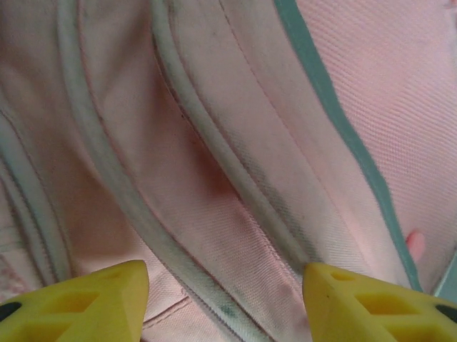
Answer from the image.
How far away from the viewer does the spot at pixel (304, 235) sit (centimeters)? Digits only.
9.6
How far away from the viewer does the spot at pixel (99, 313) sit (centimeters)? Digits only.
6.1
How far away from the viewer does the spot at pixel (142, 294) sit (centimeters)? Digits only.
8.7
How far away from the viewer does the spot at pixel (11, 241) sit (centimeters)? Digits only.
9.5
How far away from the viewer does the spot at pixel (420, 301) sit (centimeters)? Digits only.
6.6
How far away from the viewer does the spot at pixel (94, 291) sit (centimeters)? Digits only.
7.1
